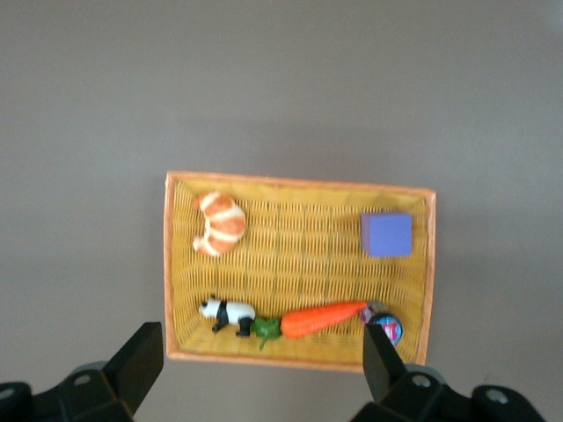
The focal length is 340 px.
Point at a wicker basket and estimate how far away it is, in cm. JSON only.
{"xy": [297, 258], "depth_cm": 56.2}
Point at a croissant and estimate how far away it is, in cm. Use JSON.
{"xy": [225, 220], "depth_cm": 50.9}
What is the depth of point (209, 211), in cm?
51.4
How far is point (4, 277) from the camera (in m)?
0.574
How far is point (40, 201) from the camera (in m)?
0.563
